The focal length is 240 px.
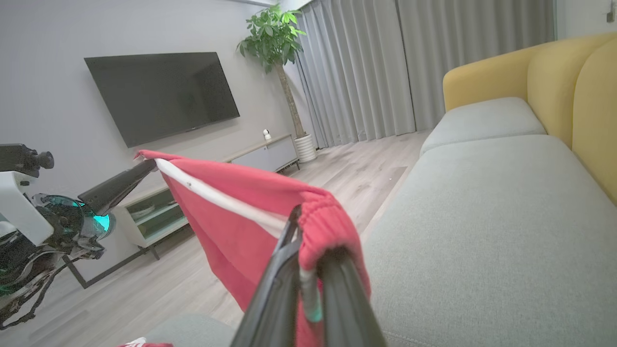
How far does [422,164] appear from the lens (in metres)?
1.057

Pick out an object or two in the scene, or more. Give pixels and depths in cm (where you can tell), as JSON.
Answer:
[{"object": "TV", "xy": [159, 97], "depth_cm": 213.5}, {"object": "garment", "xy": [231, 217]}, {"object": "low cabinet", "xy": [260, 154], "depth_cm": 268.9}, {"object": "plant", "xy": [274, 38], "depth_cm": 295.3}]

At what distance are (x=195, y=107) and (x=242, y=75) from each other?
89.8cm

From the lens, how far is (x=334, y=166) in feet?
9.341

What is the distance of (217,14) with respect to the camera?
105.64 inches

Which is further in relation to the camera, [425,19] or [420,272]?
[425,19]

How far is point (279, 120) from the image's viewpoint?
3.507m

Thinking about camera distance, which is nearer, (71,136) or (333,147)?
(71,136)

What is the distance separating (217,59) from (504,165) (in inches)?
111.69

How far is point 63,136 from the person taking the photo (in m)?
1.678

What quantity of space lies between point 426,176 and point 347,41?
10.239ft

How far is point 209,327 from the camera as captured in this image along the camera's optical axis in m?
0.532

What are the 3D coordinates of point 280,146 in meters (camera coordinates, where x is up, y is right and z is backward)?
(0.570, -0.354, -2.949)

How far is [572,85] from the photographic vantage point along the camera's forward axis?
880 millimetres

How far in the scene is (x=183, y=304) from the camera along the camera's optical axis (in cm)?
122.2

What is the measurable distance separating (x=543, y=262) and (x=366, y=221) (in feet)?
3.427

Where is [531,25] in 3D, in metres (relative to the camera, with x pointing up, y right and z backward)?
(1.696, 2.259, -2.255)

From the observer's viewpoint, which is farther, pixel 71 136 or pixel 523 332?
pixel 71 136
